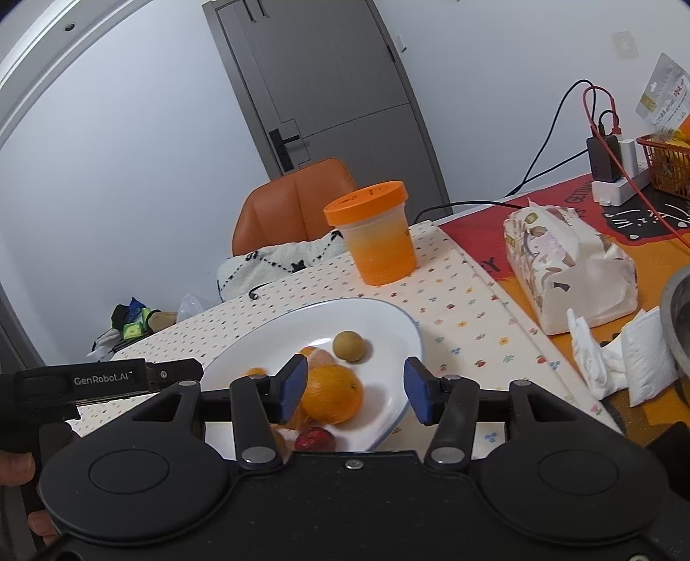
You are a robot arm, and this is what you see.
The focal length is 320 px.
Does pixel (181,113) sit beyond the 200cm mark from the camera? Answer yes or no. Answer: No.
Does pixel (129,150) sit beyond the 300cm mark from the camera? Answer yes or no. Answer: No.
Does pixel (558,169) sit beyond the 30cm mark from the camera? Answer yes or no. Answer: Yes.
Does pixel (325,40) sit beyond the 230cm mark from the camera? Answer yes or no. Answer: No.
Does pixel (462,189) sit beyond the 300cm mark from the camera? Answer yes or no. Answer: No.
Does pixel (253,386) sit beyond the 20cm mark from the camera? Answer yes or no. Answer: No.
